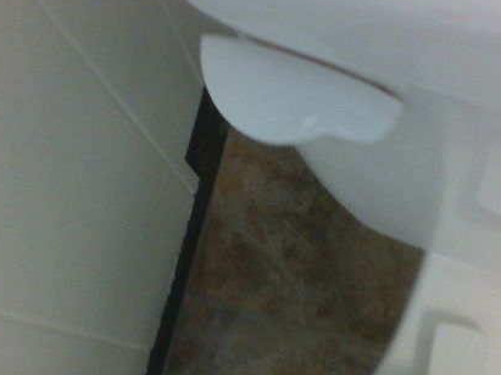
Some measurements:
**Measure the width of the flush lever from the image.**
3.1 centimetres or so.

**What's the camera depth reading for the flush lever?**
That's 25.3 centimetres.

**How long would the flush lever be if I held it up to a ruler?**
Somewhere around 6.8 centimetres.

